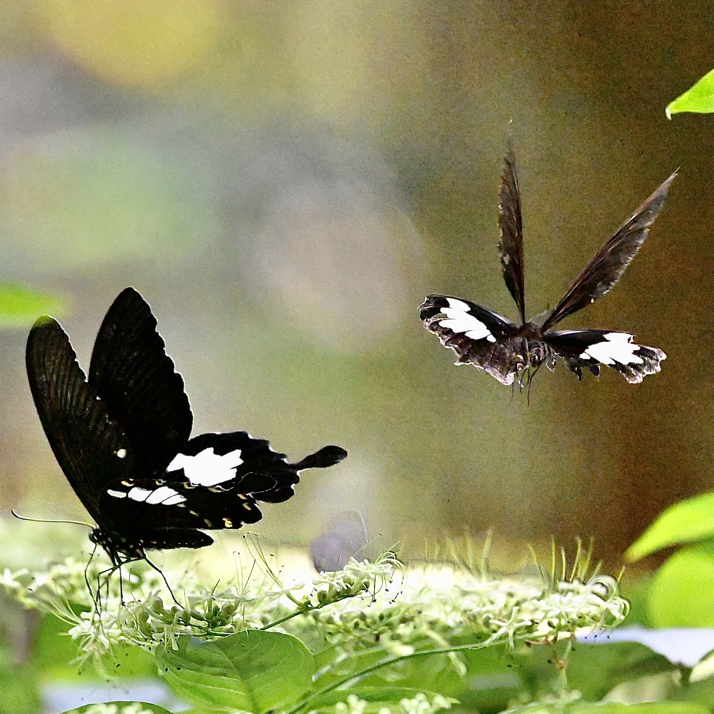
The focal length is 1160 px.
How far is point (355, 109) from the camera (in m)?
0.320
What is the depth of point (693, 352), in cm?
33.0
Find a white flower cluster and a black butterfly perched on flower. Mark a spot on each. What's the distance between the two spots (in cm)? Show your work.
White flower cluster: at (466, 612), depth: about 31.1 cm
Black butterfly perched on flower: at (148, 440), depth: about 30.0 cm
Offset across the image: about 9.5 cm
Depth offset = 31.1 - 30.0 = 1.1 cm
Straight-line distance = sqrt(offset across the image^2 + depth offset^2) = sqrt(9.5^2 + 1.1^2) = 9.6 cm
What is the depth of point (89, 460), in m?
0.297
